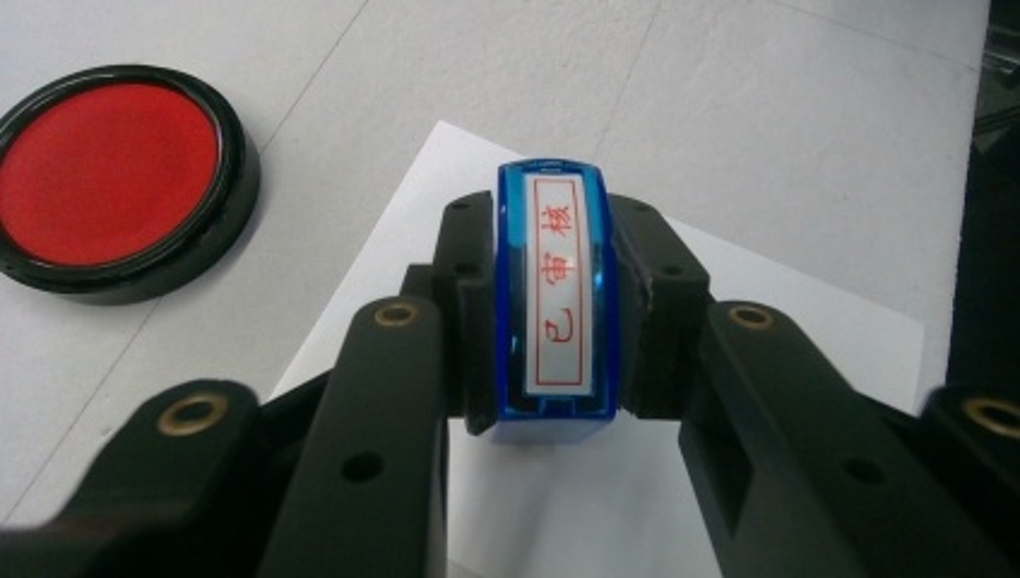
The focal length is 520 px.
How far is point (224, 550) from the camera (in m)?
0.053
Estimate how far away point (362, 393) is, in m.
0.063
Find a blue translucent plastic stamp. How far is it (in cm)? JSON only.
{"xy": [556, 333], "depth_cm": 9.0}
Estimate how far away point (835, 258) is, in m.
0.148
